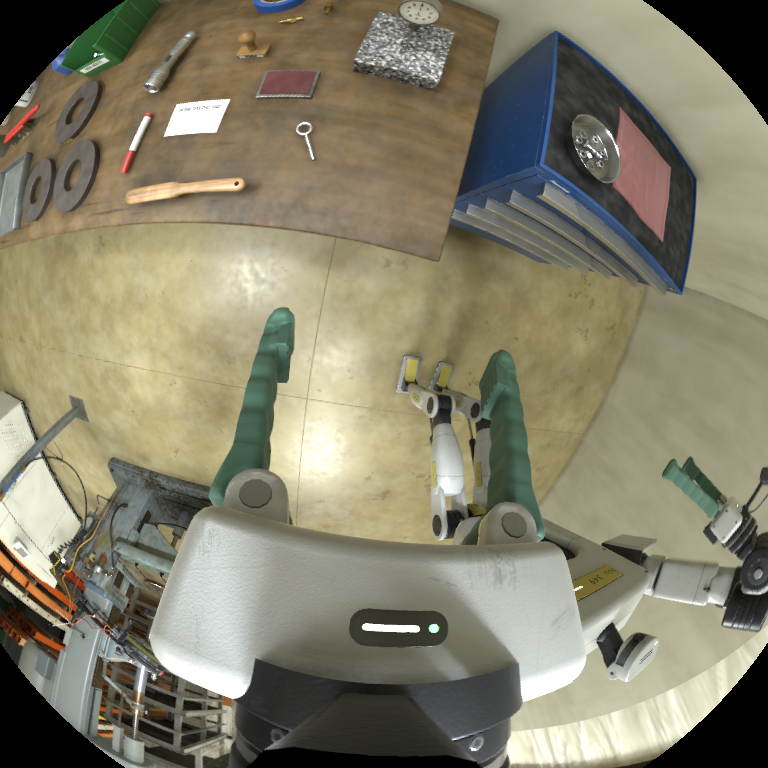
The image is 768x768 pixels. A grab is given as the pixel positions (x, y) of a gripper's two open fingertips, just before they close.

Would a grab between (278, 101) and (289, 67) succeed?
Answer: Yes

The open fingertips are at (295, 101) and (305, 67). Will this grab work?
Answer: Yes

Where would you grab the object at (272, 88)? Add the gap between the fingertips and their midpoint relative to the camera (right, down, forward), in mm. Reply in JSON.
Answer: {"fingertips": [[279, 101], [291, 67]], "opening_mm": 89, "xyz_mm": [-174, -529, 261]}

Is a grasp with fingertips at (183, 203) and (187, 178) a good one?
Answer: Yes

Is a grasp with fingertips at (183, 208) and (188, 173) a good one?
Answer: Yes

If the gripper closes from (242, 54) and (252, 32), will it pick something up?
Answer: Yes

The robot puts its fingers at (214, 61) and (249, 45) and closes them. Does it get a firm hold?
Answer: No

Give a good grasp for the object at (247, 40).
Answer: [[236, 51], [260, 33]]

